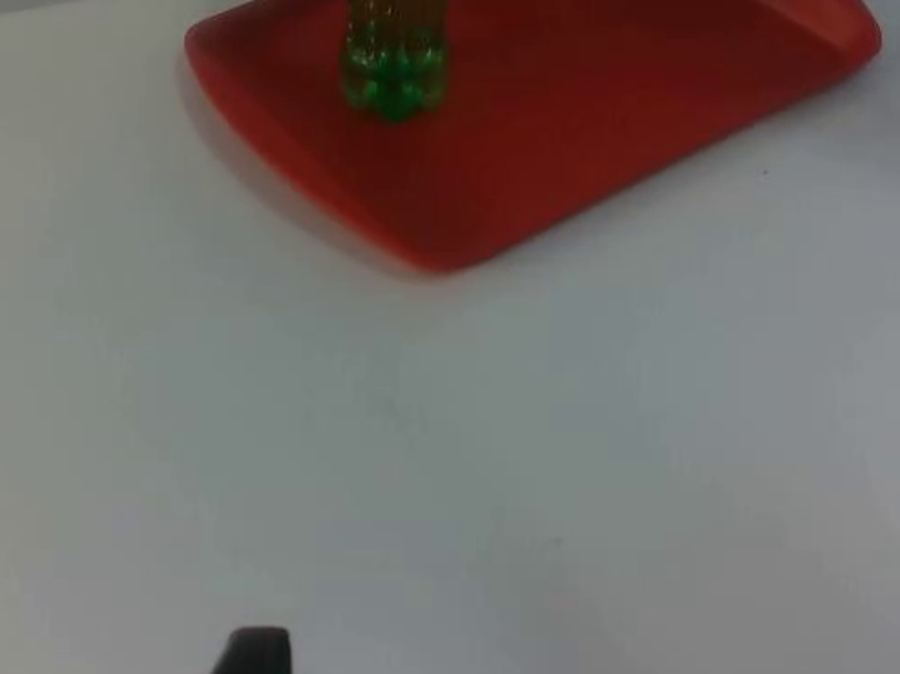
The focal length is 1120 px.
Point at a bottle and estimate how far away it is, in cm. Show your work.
Position in the image: (395, 55)
Edge pixels: (348, 27), (444, 28)
Apparent size = √((444 − 348)² + (28 − 27)²) = 96 px
Physical size ≈ 5.2 cm
Distance = focal length × physical size / apparent size = 1120 × 5.2 / 96 = 60.7 cm
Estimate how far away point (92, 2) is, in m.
0.727
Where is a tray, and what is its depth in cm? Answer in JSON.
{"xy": [610, 53], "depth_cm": 67.7}
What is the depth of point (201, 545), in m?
0.463
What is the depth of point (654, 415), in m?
0.505
